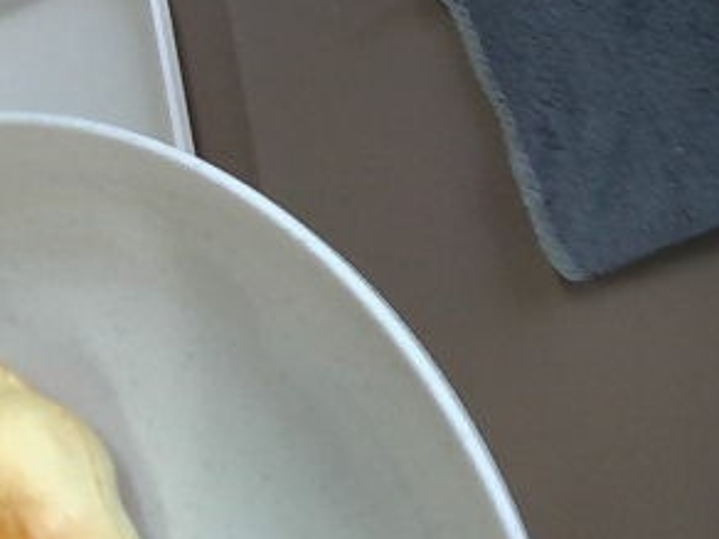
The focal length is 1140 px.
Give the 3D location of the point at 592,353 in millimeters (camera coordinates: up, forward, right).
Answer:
(-24, 320, 66)

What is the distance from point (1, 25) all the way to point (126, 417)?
10.76 inches

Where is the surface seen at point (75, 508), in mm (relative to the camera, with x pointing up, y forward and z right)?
(-39, 197, -46)

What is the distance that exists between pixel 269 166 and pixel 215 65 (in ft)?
0.136

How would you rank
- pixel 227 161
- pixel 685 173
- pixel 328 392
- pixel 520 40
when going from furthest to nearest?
1. pixel 227 161
2. pixel 520 40
3. pixel 685 173
4. pixel 328 392

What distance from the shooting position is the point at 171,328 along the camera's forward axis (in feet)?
0.660

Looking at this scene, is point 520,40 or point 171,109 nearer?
point 520,40

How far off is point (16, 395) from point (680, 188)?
0.597 feet

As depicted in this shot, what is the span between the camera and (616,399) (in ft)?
1.041

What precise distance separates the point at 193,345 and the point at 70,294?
0.026m

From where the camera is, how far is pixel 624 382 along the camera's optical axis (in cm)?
31.6

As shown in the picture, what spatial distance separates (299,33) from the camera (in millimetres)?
370

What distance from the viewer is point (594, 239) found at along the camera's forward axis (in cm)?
31.8

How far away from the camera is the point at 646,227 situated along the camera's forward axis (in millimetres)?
310

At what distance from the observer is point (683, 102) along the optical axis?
0.993ft

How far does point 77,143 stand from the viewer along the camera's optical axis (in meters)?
0.196

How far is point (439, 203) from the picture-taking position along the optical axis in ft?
1.131

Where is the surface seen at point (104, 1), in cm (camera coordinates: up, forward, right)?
(9.6, 41.0, -9.0)

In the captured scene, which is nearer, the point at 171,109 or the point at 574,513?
the point at 574,513

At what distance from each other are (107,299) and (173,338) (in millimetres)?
15

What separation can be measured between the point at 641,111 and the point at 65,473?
184 mm

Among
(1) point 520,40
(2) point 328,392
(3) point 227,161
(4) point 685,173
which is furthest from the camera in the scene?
(3) point 227,161

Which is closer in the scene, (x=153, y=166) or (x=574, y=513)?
(x=153, y=166)
